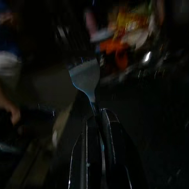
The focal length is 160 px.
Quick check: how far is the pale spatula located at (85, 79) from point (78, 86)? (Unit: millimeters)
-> 8 millimeters
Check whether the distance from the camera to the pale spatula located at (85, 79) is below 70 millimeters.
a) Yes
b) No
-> b
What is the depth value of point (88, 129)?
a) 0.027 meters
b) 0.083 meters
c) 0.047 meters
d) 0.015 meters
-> b
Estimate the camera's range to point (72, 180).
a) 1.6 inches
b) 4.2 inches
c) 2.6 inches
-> c
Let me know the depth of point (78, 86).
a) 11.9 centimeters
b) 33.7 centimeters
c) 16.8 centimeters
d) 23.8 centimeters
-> a
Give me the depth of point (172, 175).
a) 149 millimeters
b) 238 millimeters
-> b
